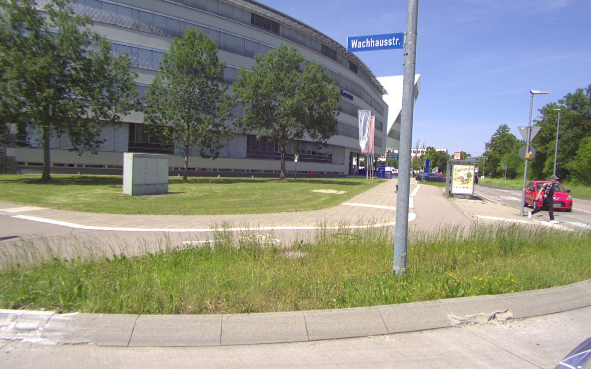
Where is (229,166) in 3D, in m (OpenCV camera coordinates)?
(-7.19, -1.92, 39.11)

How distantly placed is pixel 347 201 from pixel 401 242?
27.0ft

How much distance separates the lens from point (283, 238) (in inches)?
308

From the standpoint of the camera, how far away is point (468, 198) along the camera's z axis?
2199 cm

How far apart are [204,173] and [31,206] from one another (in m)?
26.8

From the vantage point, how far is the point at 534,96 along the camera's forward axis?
1535 cm

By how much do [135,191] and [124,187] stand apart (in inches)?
16.9

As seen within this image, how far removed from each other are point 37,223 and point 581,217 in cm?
1925

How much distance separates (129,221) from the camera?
8871 millimetres

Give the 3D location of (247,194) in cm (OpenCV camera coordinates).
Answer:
(-214, 43, 1609)

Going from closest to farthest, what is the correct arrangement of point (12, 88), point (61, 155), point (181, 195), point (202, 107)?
point (181, 195) → point (12, 88) → point (202, 107) → point (61, 155)

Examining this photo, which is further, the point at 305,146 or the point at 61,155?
the point at 305,146

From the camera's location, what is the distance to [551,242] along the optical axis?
706 centimetres

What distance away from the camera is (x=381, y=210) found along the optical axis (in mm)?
13167

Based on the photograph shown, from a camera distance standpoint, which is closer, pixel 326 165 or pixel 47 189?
pixel 47 189

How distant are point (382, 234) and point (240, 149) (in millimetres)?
34964

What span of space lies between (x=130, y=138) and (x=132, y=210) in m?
25.5

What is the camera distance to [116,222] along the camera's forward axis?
875 cm

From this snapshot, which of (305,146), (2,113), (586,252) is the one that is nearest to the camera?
(586,252)

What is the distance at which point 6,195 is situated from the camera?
1307 centimetres

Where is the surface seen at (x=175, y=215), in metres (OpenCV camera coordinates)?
(-3.35, 0.83, 10.03)

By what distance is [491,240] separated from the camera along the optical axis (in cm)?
730

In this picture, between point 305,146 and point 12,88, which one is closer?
point 12,88
